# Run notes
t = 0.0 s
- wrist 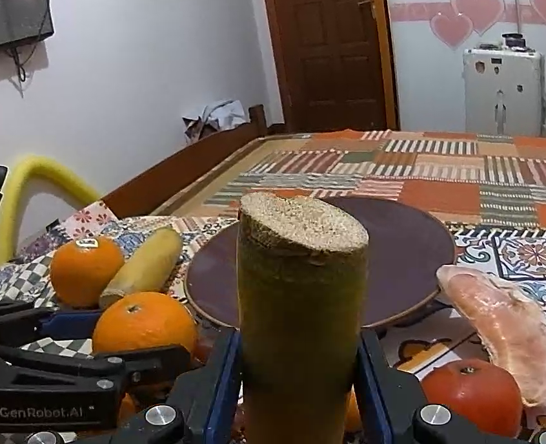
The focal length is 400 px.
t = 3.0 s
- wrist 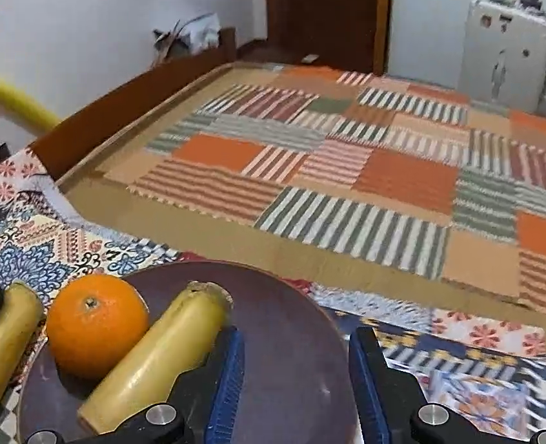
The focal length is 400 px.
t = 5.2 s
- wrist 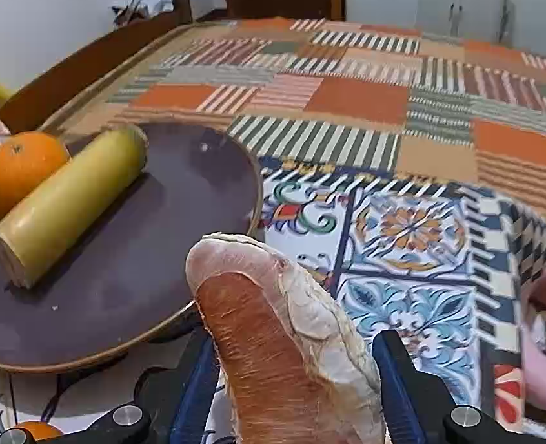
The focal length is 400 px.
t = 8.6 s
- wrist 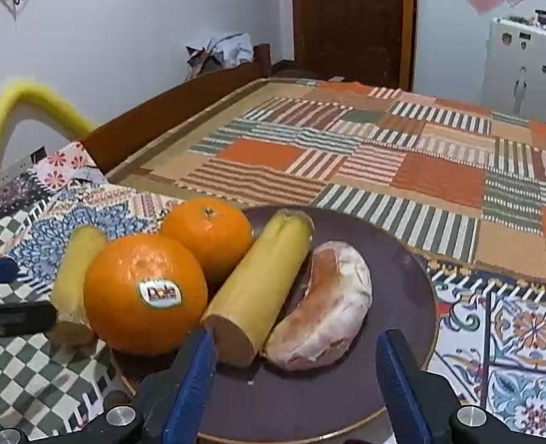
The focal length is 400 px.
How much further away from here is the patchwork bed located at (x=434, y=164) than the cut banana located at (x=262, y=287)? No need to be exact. 591 mm
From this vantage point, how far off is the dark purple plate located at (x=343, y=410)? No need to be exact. 170 mm
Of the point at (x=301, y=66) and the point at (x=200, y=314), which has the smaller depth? the point at (x=200, y=314)
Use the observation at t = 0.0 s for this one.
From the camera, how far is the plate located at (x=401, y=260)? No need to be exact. 275 mm
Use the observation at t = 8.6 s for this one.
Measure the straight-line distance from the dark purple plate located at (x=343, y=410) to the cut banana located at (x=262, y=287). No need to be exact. 78 mm
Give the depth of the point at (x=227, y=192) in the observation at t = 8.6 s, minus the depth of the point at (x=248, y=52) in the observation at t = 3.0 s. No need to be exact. -1912 mm
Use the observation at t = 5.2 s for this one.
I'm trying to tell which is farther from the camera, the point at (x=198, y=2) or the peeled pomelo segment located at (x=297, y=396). the point at (x=198, y=2)
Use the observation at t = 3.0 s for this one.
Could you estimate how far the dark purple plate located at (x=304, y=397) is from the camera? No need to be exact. 199 mm
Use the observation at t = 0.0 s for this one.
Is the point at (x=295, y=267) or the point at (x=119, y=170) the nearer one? the point at (x=295, y=267)
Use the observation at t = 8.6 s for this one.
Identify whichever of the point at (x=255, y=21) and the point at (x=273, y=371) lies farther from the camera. the point at (x=255, y=21)
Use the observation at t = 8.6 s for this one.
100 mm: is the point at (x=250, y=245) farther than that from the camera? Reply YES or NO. YES
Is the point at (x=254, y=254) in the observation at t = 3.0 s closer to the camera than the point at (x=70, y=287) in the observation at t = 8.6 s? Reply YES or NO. NO
